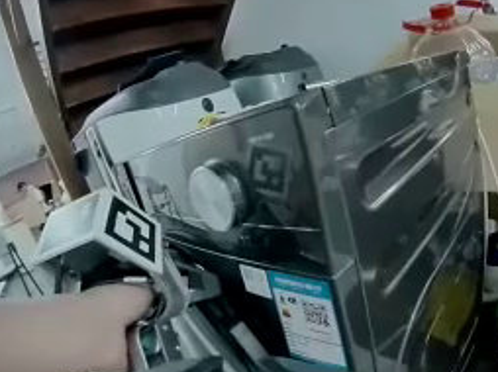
Looking through the camera, the silver knob at pixel <218, 196> is about 25.2 cm away.
Width-wise, the silver knob at pixel <218, 196> comes in at 6.1 cm.
